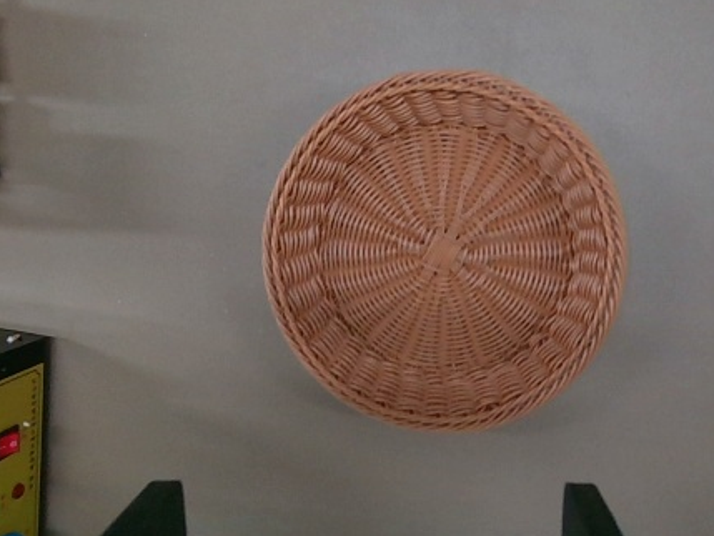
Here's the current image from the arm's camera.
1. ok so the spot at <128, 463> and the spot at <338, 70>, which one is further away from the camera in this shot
The farther one is the spot at <128, 463>.
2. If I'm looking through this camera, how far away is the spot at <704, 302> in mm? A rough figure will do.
Roughly 530 mm.
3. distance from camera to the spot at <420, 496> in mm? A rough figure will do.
It's roughly 602 mm from the lens.
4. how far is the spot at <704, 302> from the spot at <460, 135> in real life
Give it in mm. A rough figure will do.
That's roughly 257 mm.
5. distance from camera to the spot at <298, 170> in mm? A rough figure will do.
I'd say 531 mm.
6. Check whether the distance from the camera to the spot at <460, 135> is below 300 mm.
No
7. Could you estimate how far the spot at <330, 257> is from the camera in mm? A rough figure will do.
Depth: 576 mm.
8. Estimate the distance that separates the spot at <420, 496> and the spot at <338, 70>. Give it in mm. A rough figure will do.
395 mm or so.
